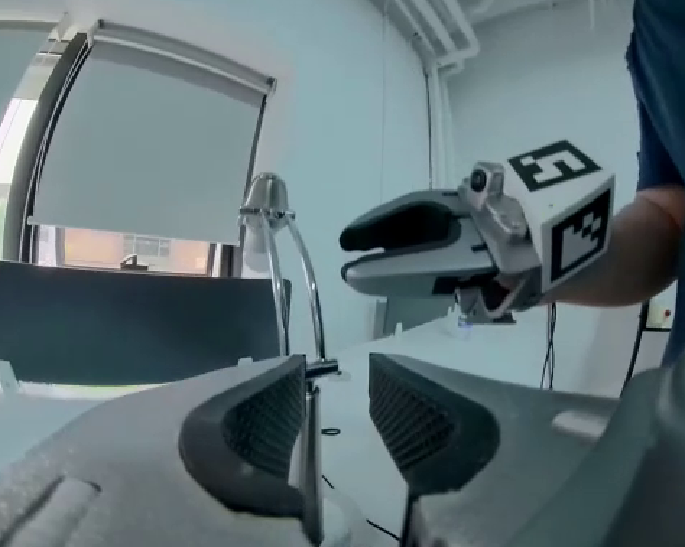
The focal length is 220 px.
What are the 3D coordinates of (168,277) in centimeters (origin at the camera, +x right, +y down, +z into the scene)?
(-34.6, 1.6, 37.0)

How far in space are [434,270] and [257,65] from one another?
39.01 inches

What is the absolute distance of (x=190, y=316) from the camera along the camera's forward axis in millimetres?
407

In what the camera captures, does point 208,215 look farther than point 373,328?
No

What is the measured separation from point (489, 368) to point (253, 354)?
2.354 feet

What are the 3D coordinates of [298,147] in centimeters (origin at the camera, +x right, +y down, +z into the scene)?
(-15.3, -42.8, 66.4)

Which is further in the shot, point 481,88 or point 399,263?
point 481,88

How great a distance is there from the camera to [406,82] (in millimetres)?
1076

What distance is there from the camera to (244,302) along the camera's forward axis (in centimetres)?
48.6

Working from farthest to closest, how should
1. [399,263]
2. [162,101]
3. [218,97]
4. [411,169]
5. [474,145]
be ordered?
[474,145] → [411,169] → [218,97] → [162,101] → [399,263]

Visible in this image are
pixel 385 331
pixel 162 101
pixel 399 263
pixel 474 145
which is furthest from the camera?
pixel 474 145

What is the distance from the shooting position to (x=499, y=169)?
12.5cm

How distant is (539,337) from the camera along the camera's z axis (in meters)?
0.827

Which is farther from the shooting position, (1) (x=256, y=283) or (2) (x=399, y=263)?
(1) (x=256, y=283)

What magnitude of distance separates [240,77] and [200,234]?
61.4 cm

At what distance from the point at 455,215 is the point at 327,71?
0.975m

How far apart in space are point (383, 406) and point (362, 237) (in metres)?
0.131

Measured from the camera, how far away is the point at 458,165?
4.471 feet

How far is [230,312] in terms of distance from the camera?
465 millimetres

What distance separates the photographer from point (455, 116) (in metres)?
1.336

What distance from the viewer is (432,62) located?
1.190m

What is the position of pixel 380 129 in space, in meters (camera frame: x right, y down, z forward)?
(0.190, -0.714, 0.932)

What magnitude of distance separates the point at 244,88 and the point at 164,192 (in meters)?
0.501
